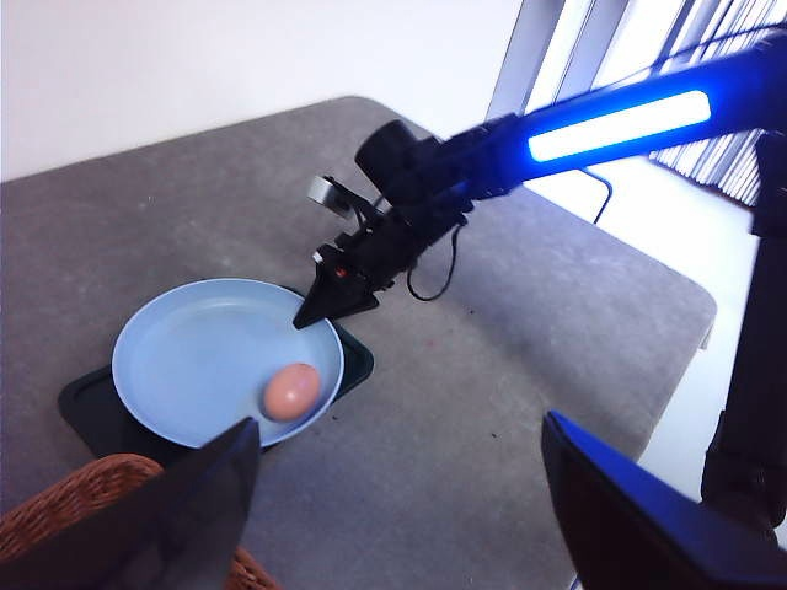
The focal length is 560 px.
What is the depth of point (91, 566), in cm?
7.0
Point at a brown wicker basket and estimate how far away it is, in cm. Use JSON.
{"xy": [94, 486], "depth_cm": 40.4}
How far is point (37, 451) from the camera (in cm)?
46.8
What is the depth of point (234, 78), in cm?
91.9
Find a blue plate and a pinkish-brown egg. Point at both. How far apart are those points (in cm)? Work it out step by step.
Blue plate: at (198, 353), depth ≈ 57.4 cm
Pinkish-brown egg: at (293, 387), depth ≈ 52.3 cm
Offset across the image ≈ 11.0 cm
Depth offset = 57.4 − 52.3 = 5.1 cm
Total distance = √(offset across the image² + depth offset²) = √(11.0² + 5.1²) = 12.1 cm
